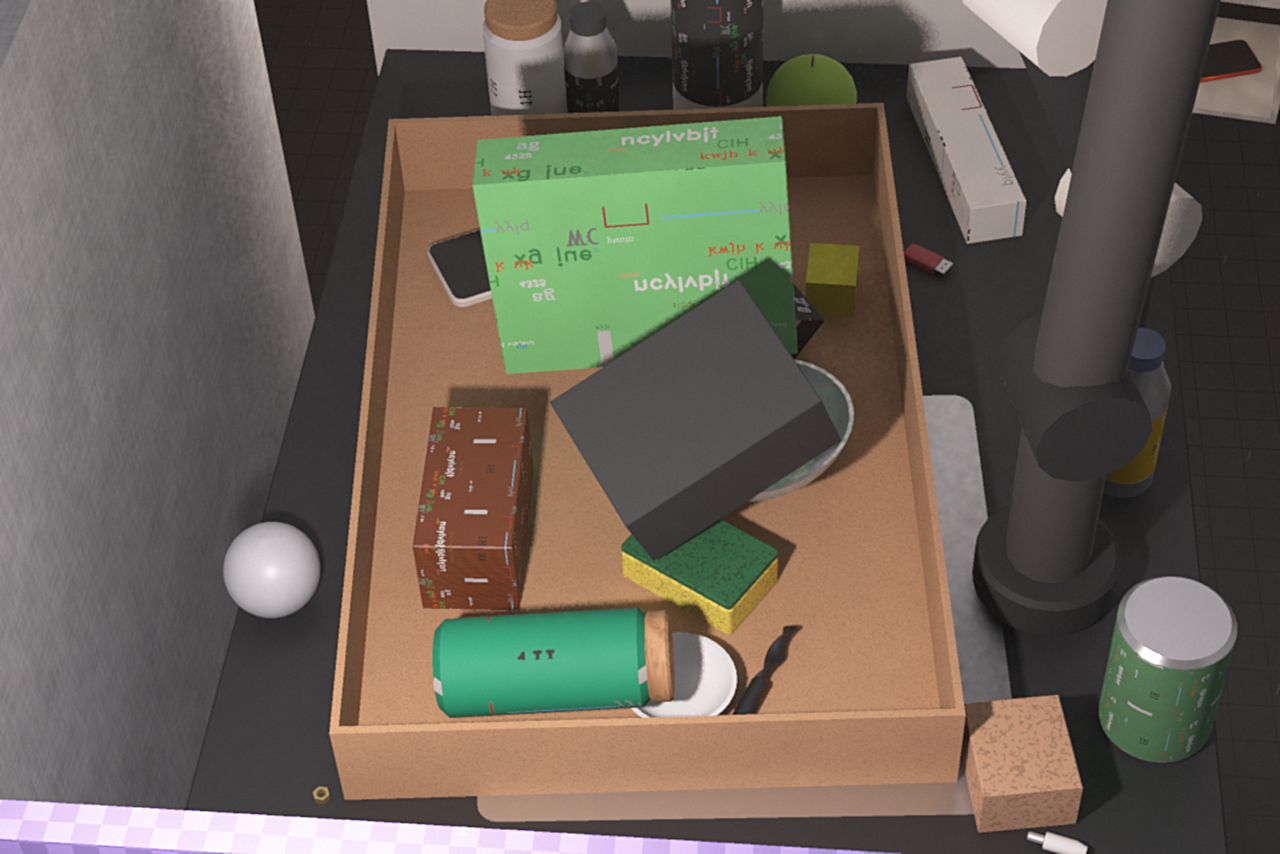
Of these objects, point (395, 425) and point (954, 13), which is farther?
point (954, 13)

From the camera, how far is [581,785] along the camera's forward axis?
1.47 meters

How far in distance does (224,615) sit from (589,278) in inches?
23.24

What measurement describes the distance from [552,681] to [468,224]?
0.52 meters

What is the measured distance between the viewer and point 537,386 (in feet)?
5.63

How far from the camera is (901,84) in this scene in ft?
6.41

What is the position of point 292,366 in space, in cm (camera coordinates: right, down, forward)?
(-34.2, -5.9, 221.5)

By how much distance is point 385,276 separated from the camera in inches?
68.08

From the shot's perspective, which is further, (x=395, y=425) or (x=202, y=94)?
(x=202, y=94)

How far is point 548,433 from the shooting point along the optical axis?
1.68 metres

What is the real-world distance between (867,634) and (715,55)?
0.54 m

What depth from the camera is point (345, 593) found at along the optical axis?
1495mm

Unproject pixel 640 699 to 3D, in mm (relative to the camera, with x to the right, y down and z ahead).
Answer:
(0, 176, 1454)

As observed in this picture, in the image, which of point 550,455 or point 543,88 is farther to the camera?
point 543,88

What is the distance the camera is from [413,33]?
6.543ft

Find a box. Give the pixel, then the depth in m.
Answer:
(630, 234), 1.575 m

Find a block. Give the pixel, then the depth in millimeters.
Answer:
(832, 278), 1738 millimeters

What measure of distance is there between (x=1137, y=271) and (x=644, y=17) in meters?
0.74

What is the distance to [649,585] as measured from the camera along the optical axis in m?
1.57
